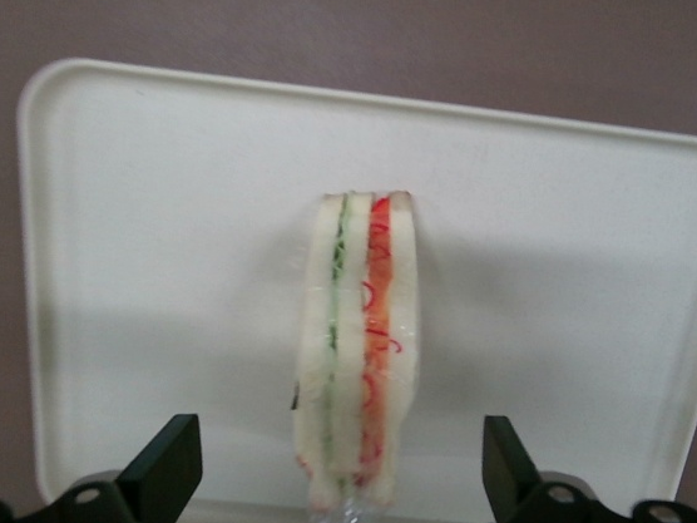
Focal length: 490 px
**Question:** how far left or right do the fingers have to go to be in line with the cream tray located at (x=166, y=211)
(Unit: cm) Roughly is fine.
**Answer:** 10 cm left

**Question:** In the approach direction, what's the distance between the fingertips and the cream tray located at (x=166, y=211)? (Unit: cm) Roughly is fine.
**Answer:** About 10 cm

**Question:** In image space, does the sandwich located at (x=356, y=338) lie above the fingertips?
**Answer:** Yes

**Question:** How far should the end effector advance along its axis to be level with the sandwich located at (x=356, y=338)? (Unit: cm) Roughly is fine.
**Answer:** About 4 cm

